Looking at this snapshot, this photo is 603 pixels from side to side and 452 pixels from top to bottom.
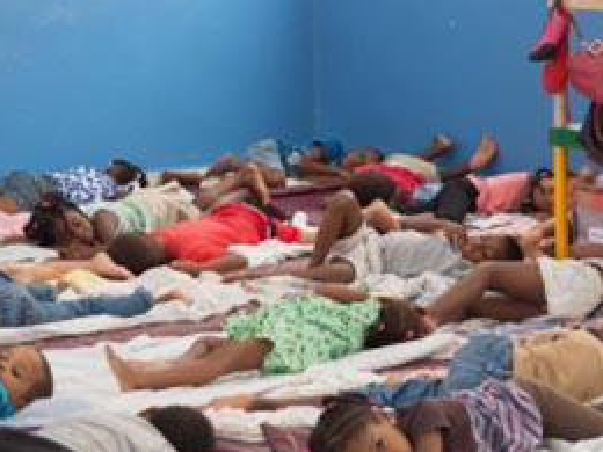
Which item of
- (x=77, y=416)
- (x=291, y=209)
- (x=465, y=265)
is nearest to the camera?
(x=77, y=416)

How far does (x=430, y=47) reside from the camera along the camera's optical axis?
9288 mm

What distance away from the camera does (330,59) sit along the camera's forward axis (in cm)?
994

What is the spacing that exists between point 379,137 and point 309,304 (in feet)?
13.1

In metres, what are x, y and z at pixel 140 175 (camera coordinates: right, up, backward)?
(-0.76, 0.24, -8.78)

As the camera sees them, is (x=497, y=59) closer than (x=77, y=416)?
No

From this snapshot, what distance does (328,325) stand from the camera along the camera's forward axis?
570 centimetres

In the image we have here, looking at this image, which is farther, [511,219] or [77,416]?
[511,219]

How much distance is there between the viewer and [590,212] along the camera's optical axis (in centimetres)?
710

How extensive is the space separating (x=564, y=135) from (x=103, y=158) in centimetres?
306

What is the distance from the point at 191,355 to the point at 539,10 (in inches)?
146

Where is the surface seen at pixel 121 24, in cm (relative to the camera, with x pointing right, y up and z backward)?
(-89, 100, -929)

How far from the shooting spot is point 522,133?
8.86 meters

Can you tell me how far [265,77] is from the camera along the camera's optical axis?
9841mm

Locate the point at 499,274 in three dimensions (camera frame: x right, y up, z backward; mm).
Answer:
(666, -164, -6244)

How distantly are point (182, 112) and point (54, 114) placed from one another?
741 mm

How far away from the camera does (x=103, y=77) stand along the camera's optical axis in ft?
30.4

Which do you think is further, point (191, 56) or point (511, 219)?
point (191, 56)

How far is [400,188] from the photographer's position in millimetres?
8343

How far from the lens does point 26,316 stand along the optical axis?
616cm

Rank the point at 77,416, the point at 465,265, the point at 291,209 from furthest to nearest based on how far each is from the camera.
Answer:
the point at 291,209, the point at 465,265, the point at 77,416

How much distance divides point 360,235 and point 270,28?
3.06 m

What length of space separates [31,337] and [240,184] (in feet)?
7.32
